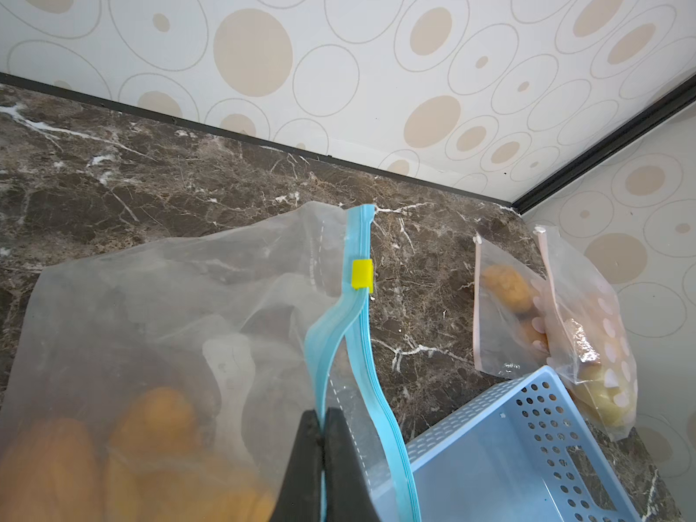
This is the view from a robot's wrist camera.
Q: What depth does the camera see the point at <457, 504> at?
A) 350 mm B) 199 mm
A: A
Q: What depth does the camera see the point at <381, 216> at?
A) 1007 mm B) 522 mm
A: B
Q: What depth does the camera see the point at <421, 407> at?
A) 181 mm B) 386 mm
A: B
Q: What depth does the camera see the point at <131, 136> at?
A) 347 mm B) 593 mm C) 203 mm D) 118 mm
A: A
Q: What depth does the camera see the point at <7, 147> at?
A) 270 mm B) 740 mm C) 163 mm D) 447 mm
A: A
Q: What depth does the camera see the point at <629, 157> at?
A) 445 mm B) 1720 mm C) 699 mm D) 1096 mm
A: C
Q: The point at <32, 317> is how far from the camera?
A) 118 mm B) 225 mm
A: B
